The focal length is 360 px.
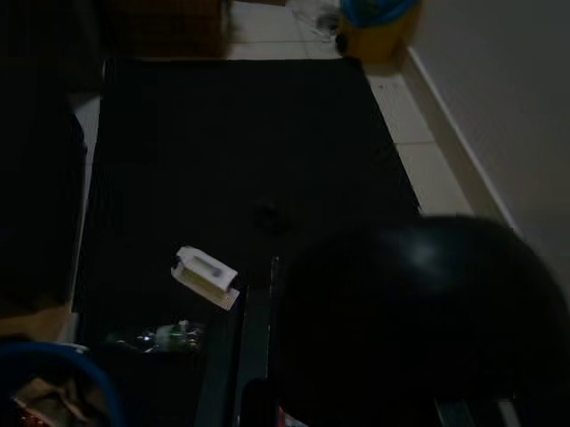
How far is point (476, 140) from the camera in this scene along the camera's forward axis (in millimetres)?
978

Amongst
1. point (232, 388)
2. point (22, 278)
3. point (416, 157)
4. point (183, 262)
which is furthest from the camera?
point (416, 157)

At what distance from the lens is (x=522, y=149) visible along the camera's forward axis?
84.2 centimetres

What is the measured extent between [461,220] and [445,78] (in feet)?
3.754

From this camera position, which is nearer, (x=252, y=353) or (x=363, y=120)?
(x=252, y=353)

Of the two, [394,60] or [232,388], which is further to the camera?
[394,60]

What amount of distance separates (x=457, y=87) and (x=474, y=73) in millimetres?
72

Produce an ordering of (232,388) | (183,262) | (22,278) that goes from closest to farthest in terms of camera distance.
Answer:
(232,388) < (22,278) < (183,262)

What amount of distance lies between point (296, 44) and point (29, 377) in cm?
122.8

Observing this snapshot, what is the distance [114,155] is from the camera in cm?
96.5

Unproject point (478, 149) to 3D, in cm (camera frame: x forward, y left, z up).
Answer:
(97.3, -51.3, 16.9)

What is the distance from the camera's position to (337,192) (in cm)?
98.5

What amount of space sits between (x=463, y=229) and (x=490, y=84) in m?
1.010

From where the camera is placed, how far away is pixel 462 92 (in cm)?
101.2

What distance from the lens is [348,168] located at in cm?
103.8

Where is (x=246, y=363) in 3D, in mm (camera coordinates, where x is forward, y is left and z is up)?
(78, 9, -32)

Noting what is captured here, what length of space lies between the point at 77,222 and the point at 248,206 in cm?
40.1

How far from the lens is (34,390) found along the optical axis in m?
0.514

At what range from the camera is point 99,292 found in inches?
30.54

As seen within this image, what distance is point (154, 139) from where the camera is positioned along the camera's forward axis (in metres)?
1.009

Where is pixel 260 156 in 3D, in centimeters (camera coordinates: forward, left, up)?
(102.0, 7.5, 15.7)

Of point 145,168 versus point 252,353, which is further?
point 145,168
